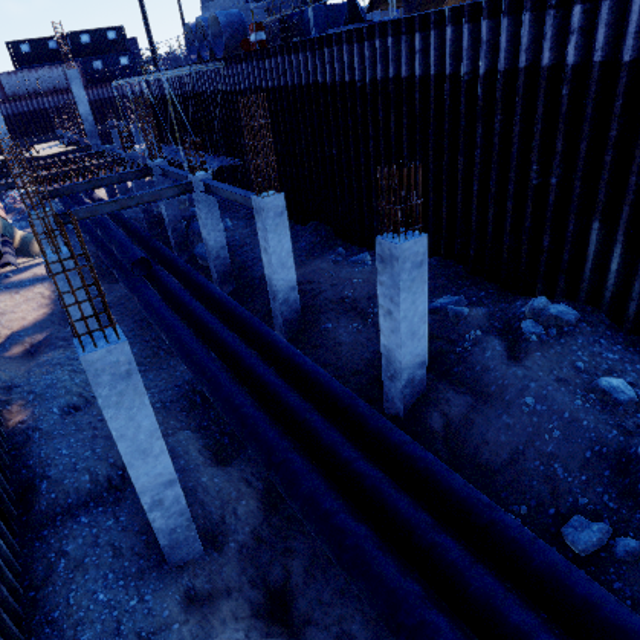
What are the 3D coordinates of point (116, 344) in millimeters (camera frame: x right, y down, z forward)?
(-2590, 326, 6054)

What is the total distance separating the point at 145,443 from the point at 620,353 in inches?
339

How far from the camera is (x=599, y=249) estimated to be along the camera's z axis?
10.1 metres

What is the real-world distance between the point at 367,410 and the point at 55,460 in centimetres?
681

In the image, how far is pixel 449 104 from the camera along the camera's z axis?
12.0m

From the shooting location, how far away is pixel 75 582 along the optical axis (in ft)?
25.2

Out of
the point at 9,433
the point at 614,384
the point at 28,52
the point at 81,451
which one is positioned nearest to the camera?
the point at 614,384

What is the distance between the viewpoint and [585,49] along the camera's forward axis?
9280 mm

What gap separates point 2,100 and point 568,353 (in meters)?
56.8

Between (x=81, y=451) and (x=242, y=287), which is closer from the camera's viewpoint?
(x=81, y=451)

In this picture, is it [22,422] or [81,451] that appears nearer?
[81,451]

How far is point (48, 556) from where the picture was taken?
26.9 feet

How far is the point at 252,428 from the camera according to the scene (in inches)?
343

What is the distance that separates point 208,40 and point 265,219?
56.4 feet

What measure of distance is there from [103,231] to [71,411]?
10533 millimetres

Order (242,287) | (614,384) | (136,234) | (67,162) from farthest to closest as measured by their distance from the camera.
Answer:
(67,162), (136,234), (242,287), (614,384)

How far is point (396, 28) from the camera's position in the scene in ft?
42.0

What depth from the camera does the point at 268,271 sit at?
1307cm

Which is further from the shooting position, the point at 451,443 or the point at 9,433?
the point at 9,433

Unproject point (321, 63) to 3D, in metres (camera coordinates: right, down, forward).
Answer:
(-0.02, -7.83, 15.78)

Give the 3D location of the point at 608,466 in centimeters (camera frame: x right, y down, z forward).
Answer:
(449, 232, 775)

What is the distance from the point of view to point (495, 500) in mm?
8206

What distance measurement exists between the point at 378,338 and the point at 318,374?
8.53ft
